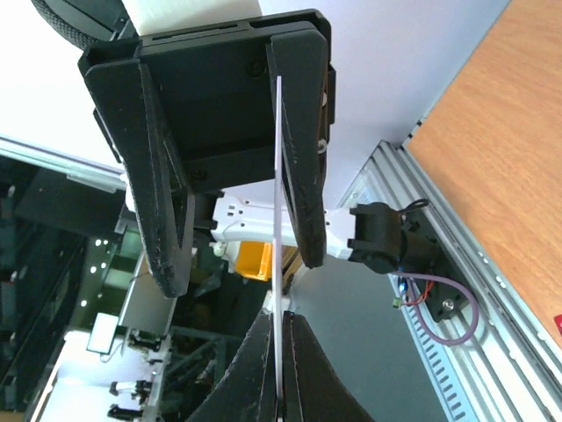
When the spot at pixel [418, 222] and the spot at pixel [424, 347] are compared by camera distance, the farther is the spot at pixel [418, 222].
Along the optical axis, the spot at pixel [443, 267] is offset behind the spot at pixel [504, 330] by 99 millimetres.
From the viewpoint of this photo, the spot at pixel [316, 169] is 101 millimetres away.
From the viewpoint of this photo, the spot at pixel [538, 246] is 390 millimetres away.
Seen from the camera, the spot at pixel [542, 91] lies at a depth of 441 millimetres.
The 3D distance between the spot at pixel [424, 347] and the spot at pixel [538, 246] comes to 206 millimetres.
